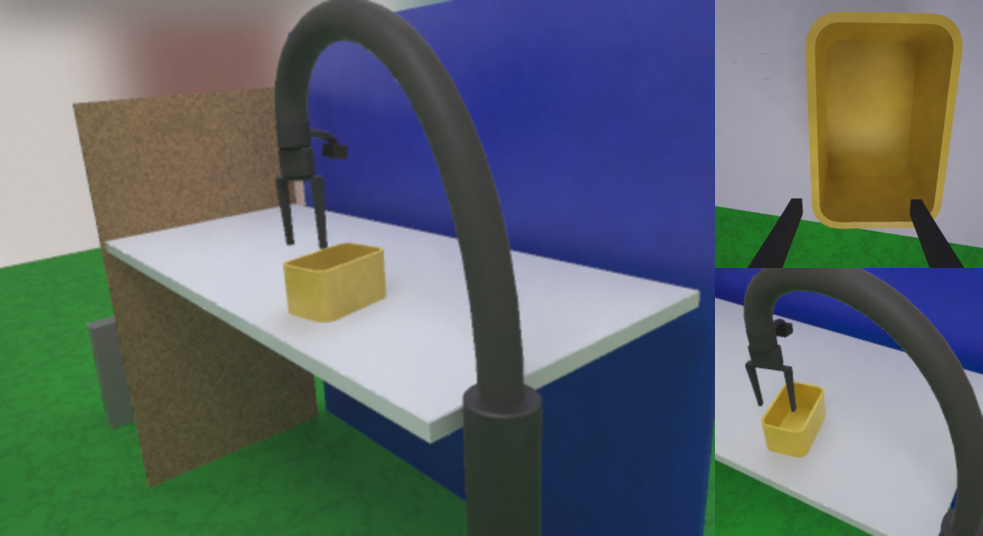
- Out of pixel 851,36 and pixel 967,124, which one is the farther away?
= pixel 967,124
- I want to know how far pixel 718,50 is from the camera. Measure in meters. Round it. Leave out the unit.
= 0.23
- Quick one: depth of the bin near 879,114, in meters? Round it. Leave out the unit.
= 0.25
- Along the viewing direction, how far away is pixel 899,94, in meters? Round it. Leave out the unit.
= 0.24
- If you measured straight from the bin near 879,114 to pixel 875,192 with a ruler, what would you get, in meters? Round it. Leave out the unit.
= 0.09
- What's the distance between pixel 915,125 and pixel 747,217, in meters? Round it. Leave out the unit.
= 1.24
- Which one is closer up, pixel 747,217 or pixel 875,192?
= pixel 875,192
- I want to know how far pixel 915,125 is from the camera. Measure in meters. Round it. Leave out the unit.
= 0.24
